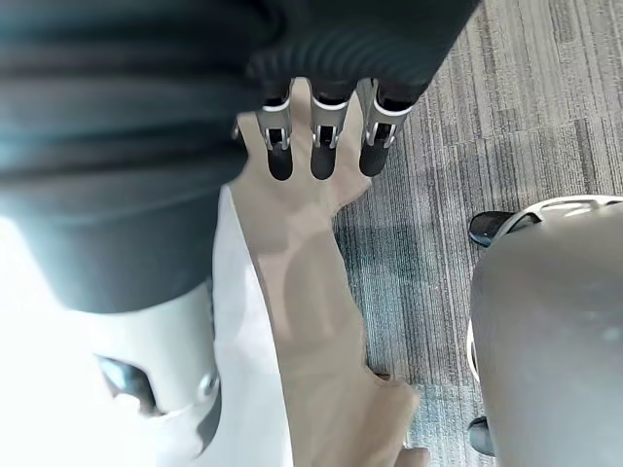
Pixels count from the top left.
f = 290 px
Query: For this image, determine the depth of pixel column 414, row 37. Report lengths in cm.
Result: 6.2 cm.
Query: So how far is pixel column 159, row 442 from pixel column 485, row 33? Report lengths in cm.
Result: 79.6 cm.
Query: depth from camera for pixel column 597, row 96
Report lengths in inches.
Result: 20.2 in.
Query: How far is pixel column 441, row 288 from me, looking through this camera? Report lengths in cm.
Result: 58.6 cm.
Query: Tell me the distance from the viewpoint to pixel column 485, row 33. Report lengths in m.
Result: 0.578 m.
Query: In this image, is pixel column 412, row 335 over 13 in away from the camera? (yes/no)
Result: Yes.
